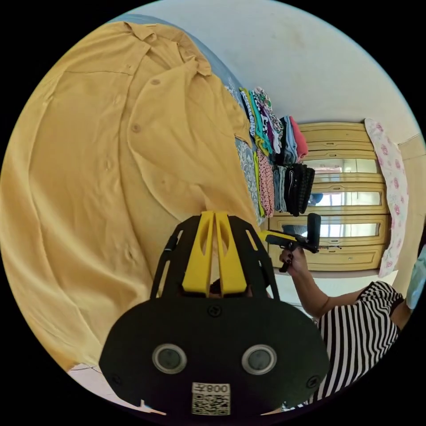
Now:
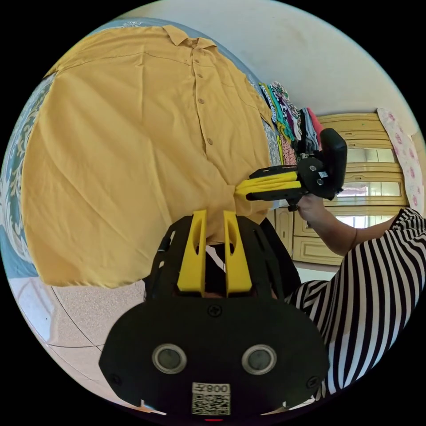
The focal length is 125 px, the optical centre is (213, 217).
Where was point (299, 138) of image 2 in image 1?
[278, 151]
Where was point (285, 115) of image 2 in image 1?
[265, 128]
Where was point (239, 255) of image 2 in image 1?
moved
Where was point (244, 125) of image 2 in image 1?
[210, 158]
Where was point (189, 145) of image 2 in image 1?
[117, 240]
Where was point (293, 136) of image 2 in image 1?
[272, 148]
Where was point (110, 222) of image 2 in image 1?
out of view
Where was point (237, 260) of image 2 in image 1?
moved
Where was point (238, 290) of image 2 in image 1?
on the gripper
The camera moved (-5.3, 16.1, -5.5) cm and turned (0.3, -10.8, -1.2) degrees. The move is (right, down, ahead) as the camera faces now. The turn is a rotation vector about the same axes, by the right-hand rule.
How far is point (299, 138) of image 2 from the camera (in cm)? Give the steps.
Same point in image 1: (278, 151)
Lens distortion: too large to triangulate
Depth ≈ 75.0 cm
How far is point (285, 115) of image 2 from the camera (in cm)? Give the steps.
Same point in image 1: (265, 128)
Lens distortion: too large to triangulate
Depth ≈ 56.4 cm
